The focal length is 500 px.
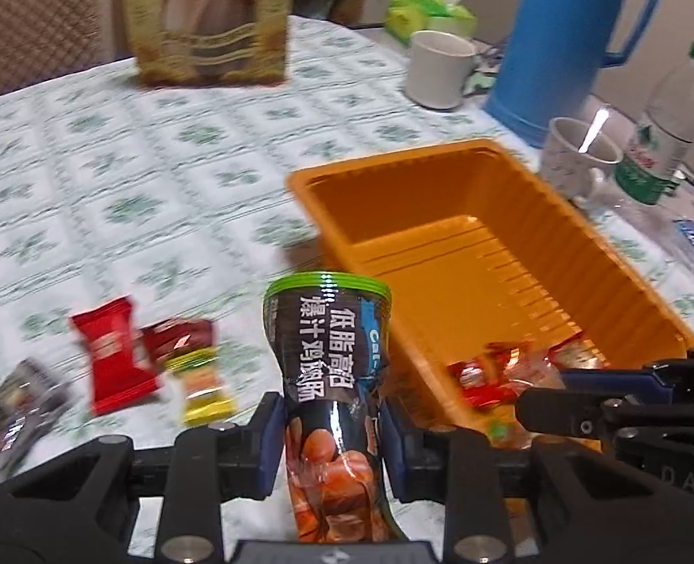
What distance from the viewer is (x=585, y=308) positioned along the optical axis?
1.228 feet

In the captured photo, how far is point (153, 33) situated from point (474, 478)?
577 mm

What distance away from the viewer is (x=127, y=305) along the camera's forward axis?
0.30 metres

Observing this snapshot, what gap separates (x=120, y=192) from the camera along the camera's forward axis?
0.41 m

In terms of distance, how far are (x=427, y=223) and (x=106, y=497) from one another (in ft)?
1.29

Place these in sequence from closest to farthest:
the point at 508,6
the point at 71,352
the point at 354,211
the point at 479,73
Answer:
1. the point at 71,352
2. the point at 354,211
3. the point at 479,73
4. the point at 508,6

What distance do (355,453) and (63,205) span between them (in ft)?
1.25

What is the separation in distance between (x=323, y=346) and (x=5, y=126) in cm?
53.5

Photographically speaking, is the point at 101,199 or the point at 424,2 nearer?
the point at 101,199

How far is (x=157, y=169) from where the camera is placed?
44.2 centimetres

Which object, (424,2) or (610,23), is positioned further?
(424,2)

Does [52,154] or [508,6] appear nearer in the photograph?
[52,154]

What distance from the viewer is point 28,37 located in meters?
0.90

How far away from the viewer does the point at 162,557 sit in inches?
2.28

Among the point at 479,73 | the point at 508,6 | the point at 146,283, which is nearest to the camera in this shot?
the point at 146,283

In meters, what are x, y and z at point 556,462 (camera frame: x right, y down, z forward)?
(0.039, 0.034, 0.084)

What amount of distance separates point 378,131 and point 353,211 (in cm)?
19.5

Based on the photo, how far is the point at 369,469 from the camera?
5.18 inches

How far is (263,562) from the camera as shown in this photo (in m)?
0.06

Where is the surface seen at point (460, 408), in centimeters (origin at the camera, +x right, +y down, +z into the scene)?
(5.8, 6.4, 24.4)

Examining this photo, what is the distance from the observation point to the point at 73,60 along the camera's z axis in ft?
3.29

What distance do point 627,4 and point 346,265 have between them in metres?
1.07

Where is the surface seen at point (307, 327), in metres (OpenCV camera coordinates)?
(-0.012, 0.014, 0.157)
